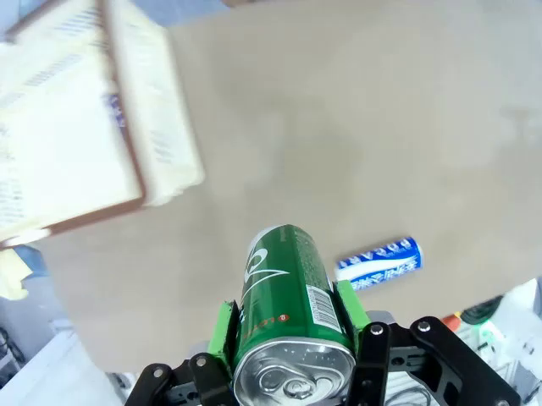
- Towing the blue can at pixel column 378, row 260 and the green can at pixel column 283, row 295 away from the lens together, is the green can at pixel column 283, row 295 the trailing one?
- Yes.
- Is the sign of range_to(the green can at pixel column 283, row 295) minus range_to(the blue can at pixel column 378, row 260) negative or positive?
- Negative.
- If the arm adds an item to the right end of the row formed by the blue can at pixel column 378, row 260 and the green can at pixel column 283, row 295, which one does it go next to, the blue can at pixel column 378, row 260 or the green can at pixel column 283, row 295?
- The blue can.
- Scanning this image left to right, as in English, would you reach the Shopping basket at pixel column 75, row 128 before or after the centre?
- Before.
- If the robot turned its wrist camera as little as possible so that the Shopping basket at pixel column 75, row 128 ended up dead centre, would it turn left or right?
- Left.
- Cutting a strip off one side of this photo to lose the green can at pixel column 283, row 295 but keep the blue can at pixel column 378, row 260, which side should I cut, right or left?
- Left.
